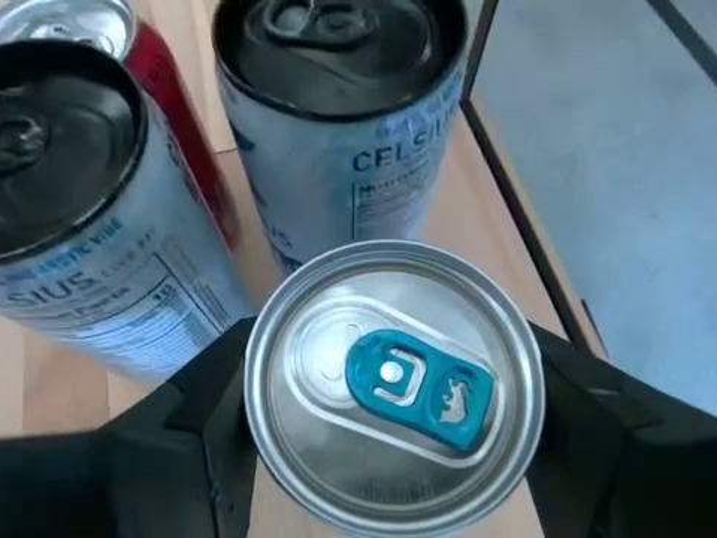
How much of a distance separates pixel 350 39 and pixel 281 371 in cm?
7.2

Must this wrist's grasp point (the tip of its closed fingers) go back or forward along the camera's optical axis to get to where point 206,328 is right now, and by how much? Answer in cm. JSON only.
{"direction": "forward", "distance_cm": 2.8}

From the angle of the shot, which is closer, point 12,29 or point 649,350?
point 12,29

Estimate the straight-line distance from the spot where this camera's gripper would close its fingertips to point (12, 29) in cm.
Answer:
15.8

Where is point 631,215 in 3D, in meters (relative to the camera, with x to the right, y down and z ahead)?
(0.688, -0.134, 1.271)

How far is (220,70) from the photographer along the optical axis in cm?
10.2

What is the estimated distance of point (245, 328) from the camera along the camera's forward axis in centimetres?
9.7

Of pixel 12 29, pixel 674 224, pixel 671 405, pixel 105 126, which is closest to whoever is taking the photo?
pixel 671 405

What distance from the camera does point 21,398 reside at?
0.867ft

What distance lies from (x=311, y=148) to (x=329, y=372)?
0.046 m

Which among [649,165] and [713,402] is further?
[649,165]

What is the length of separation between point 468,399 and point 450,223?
0.641 ft

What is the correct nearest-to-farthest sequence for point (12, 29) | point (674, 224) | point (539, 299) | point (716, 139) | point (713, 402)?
point (12, 29)
point (539, 299)
point (713, 402)
point (674, 224)
point (716, 139)

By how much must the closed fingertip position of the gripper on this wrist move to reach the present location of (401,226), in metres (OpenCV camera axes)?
(0.007, -0.030, 0.024)

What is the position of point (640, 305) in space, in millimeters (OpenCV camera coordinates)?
(661, 86, 1182)

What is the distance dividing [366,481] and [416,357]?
22mm

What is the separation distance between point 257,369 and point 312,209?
48 mm

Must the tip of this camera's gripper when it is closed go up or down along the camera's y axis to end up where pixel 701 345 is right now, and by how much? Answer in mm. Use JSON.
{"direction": "down", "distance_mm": 156}

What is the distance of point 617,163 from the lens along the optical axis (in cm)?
133.6

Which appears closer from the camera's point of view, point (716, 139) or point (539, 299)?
point (539, 299)

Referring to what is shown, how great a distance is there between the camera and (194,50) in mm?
385

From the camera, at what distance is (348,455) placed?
0.083 m

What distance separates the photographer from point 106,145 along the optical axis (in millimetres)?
93

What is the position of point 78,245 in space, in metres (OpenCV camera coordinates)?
(-0.050, -0.004, 0.085)

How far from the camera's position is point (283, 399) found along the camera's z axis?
0.084 metres

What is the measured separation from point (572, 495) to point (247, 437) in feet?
0.172

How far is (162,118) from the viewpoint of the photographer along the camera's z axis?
4.12 inches
